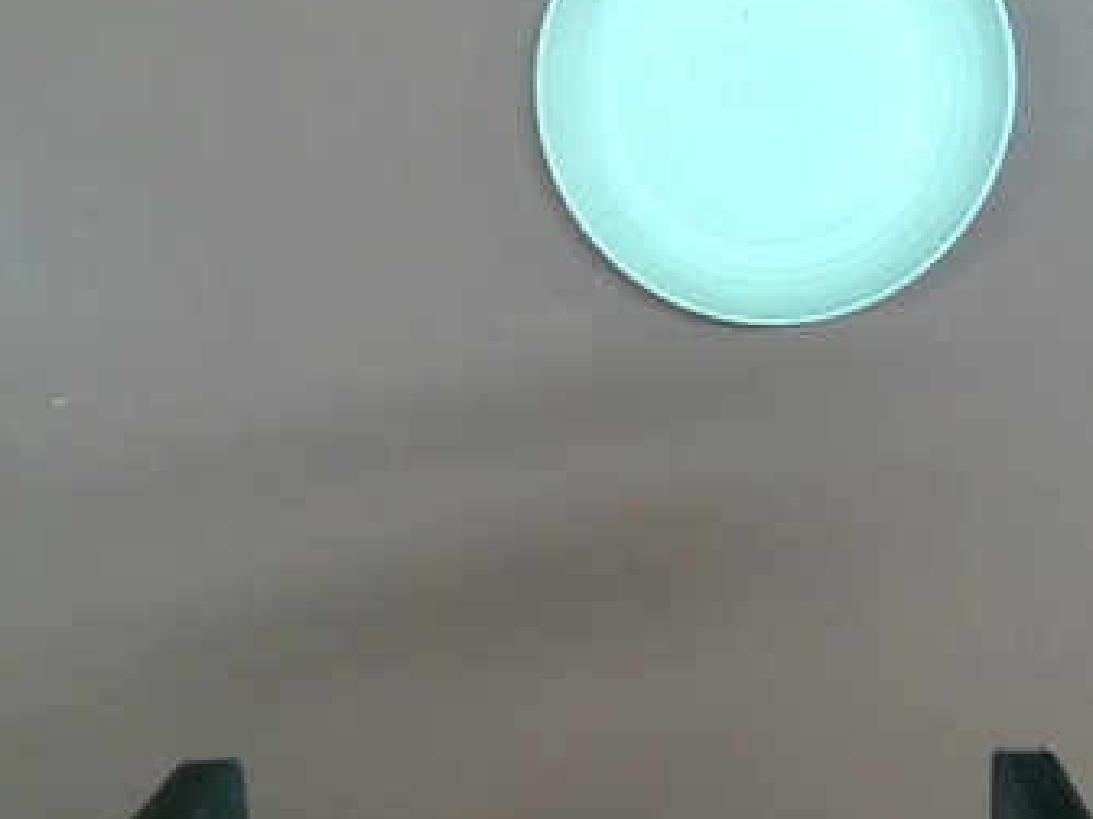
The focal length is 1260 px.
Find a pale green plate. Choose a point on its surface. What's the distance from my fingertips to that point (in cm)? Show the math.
Where the fingertips would meet: at (620, 778), depth ≈ 16.4 cm
Pale green plate: at (779, 40), depth ≈ 60.4 cm
Ahead = object depth - fingertip depth = 60.4 - 16.4 = 44.0 cm
Right of the fingertips ≈ 4.7 cm
Down from the fingertips ≈ -19.4 cm
Total distance = √(ahead² + right² + down²) = √(44.0² + 4.7² + (-19.4)²) = 48.3 cm
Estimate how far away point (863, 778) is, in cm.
64.5
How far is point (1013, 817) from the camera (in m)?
0.14
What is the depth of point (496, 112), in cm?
61.8
